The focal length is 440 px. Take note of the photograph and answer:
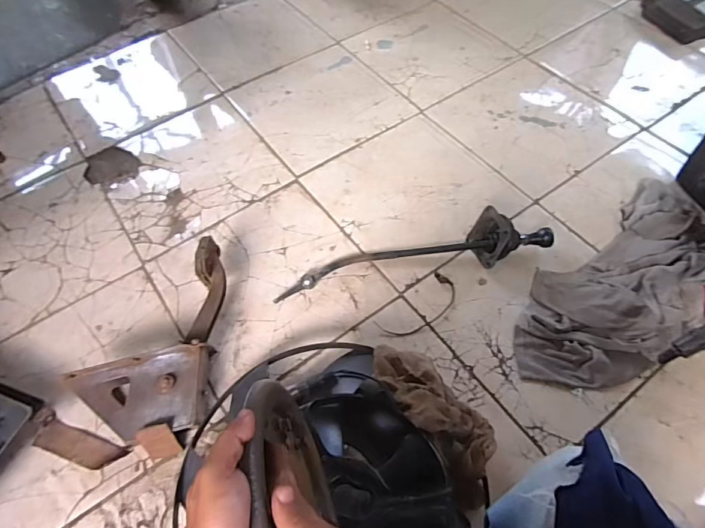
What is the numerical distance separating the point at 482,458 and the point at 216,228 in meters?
0.709

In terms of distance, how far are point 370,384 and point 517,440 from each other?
0.860 feet

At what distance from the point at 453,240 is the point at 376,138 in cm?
35.2

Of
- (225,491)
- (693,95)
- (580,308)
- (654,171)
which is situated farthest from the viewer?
(693,95)

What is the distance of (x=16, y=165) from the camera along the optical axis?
1.100m

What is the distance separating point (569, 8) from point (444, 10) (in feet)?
1.223

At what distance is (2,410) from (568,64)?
151.7 centimetres

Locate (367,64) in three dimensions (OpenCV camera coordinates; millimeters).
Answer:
(42, -572, 1270)

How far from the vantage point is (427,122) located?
3.770ft

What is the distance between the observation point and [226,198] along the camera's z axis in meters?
1.049

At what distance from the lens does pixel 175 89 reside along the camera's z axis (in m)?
1.241

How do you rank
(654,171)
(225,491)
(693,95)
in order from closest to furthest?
(225,491) → (654,171) → (693,95)

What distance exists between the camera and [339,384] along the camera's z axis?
0.760 m

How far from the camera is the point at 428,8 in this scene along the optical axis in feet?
4.581

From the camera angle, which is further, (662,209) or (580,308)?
(662,209)

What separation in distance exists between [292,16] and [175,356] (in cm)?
111.0

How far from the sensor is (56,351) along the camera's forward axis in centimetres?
84.3

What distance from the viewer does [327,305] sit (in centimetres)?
89.6

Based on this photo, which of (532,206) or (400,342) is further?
(532,206)

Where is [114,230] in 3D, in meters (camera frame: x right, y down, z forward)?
(-0.539, -0.077, 1.006)

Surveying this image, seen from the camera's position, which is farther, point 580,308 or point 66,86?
point 66,86

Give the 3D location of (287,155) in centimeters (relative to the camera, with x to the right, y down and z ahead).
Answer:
(-16.1, -27.1, 110.7)

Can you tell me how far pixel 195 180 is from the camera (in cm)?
107.9
